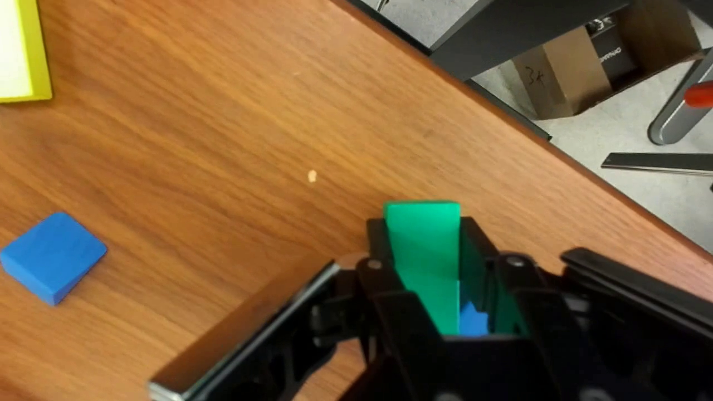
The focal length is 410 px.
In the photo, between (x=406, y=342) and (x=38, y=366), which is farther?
(x=38, y=366)

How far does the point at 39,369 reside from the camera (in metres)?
0.21

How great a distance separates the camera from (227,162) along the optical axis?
19.8cm

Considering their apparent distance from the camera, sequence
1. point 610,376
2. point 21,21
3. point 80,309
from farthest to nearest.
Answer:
point 80,309
point 21,21
point 610,376

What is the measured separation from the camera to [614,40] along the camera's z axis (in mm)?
905

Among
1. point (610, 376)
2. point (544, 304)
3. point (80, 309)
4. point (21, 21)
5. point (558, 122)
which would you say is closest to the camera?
point (610, 376)

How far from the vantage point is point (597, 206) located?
20.8 cm

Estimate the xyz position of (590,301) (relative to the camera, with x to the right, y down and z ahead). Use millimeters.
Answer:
(65, 28, 115)

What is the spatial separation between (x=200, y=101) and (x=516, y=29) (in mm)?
398

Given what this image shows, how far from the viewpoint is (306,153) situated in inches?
7.82

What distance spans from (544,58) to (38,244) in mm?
919

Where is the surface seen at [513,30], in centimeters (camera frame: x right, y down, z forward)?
(18.0, -19.6, 46.9)

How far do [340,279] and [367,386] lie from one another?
47mm

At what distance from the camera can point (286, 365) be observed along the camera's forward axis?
0.325 feet

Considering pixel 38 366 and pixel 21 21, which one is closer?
pixel 21 21

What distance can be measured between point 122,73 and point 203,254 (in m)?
0.09

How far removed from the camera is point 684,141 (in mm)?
992

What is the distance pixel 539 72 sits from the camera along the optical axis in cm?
90.0

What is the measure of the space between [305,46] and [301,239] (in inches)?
3.64

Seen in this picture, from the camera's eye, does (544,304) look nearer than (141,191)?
Yes

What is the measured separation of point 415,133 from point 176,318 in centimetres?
15.2

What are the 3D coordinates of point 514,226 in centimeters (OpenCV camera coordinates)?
(8.0, 1.3, 20.8)

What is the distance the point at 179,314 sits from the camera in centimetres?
20.7
